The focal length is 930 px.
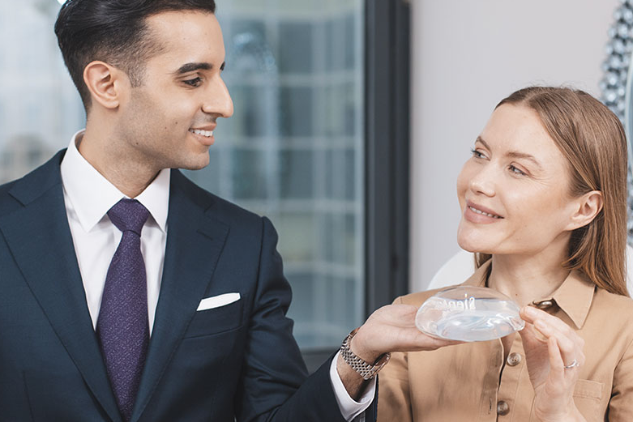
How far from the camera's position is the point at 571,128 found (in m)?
1.42

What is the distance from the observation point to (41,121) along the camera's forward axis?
114 inches

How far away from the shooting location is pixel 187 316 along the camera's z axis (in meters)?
1.55

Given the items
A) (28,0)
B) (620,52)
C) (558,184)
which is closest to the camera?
(558,184)

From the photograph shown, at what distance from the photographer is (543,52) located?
2523 mm

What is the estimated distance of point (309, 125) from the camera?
10.4 feet

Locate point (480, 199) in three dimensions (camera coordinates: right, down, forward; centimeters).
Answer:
(25, -2, 142)

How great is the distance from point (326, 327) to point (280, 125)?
70cm

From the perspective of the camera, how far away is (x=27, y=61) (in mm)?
2867

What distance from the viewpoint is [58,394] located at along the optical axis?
1.48 metres

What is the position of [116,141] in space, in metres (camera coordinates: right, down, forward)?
(-0.33, -0.12, 1.58)

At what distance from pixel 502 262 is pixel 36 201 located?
775 mm

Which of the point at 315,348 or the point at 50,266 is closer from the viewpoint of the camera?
the point at 50,266

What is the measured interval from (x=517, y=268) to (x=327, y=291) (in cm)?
170

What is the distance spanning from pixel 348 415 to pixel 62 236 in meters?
0.55

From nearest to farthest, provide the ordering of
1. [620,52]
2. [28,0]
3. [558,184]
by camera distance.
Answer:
[558,184] → [620,52] → [28,0]

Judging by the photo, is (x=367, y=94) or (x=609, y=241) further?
(x=367, y=94)

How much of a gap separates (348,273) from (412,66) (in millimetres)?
747

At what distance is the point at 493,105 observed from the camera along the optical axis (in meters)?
2.71

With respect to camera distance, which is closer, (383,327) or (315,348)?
(383,327)

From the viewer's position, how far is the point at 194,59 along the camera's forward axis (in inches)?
61.3

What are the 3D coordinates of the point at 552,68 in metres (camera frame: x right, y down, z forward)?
(0.63, -0.38, 2.48)

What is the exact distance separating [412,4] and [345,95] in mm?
383
